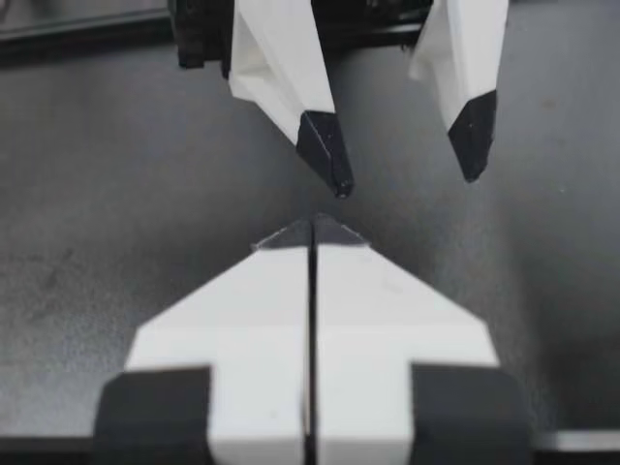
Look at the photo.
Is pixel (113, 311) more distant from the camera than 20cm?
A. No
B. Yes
B. Yes
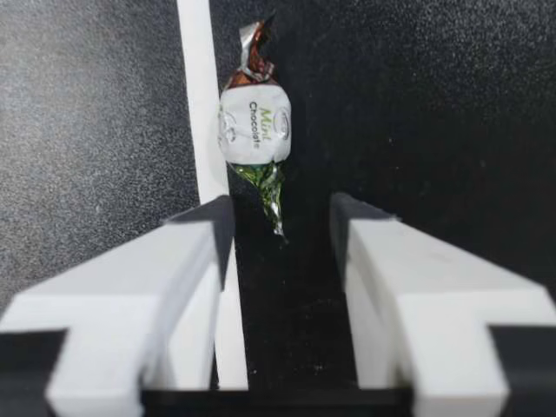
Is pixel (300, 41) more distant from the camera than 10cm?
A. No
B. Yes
B. Yes
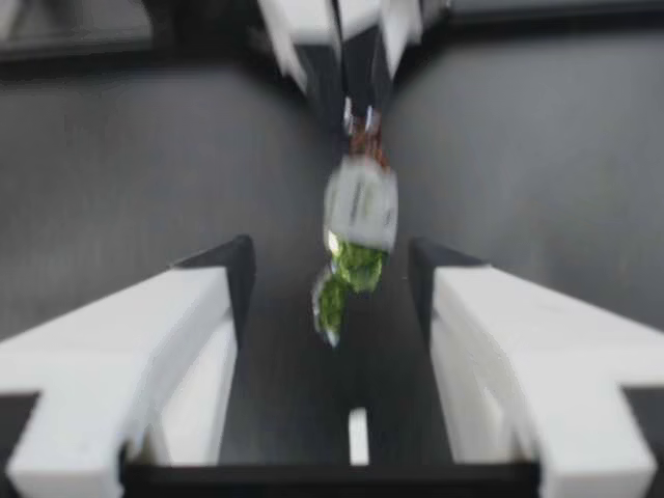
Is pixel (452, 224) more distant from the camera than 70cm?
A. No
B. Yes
A. No
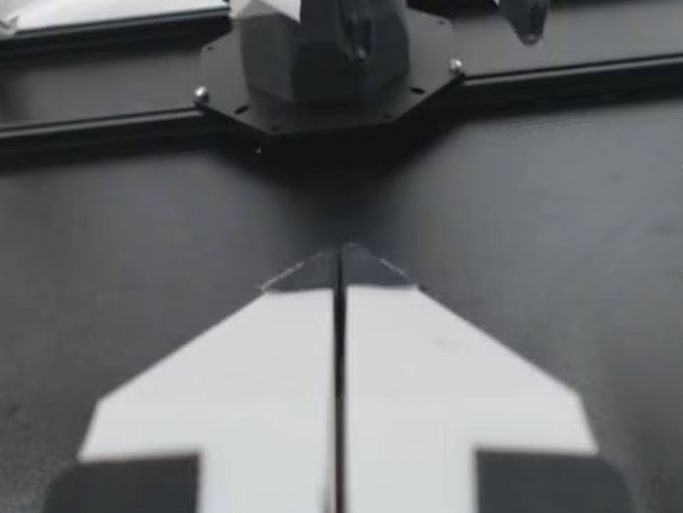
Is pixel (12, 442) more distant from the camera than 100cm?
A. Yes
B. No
B. No
